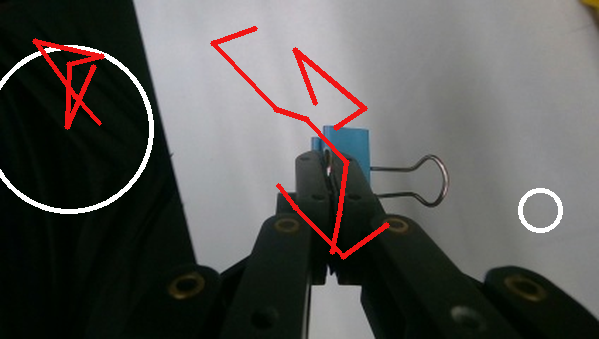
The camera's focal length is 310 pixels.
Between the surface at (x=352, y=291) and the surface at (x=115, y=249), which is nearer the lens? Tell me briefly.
the surface at (x=352, y=291)

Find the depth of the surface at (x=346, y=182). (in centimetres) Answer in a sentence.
It's roughly 9.5cm from the lens.

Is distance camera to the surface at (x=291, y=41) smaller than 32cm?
Yep.

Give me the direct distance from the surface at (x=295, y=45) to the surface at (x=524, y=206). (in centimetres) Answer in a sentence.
The distance is about 18.1cm.

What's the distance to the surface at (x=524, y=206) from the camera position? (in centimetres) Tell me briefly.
18.9cm.

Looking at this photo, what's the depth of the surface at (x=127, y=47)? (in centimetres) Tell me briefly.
Around 28.8cm.

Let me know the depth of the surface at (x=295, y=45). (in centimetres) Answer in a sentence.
Its depth is about 21.4cm.

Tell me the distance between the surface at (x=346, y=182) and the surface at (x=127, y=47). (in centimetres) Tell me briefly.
Around 28.7cm.

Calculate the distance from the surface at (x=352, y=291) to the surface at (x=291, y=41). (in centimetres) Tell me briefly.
About 17.4cm, straight-line.

